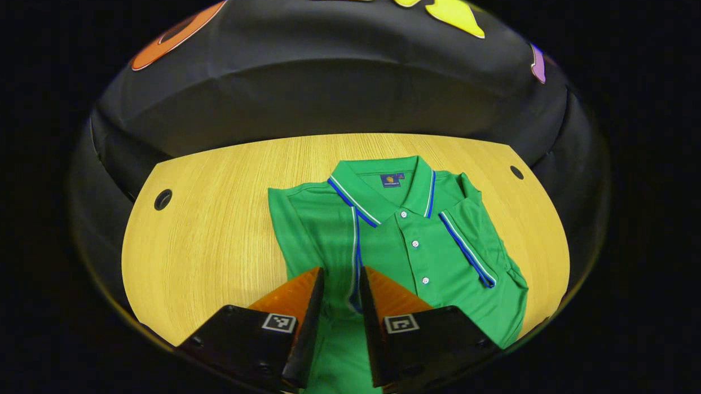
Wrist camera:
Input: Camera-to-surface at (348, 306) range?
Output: 15.0 cm.
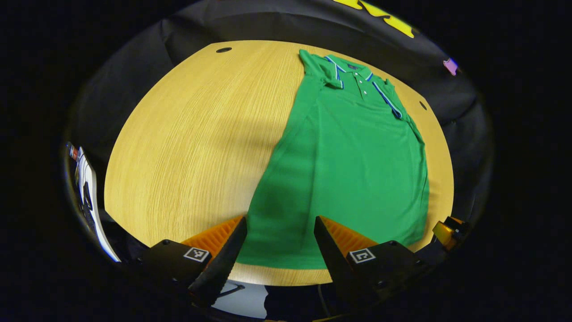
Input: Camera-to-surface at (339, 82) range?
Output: 24.7 cm.
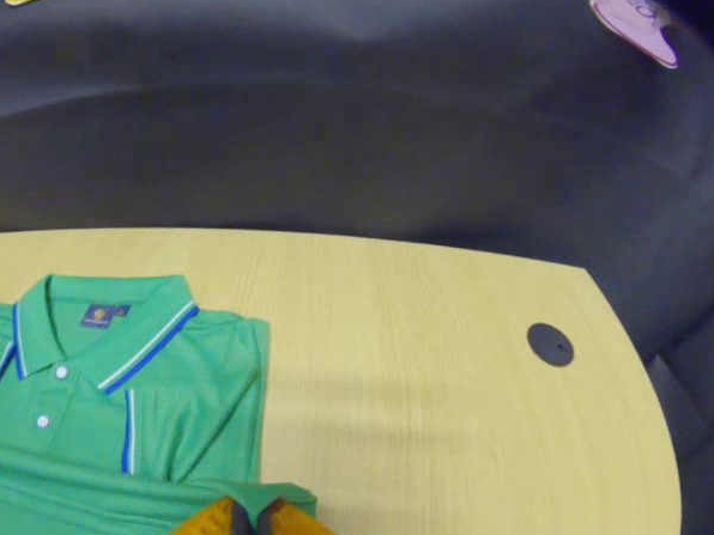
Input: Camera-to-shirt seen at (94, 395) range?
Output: 20.1 cm.
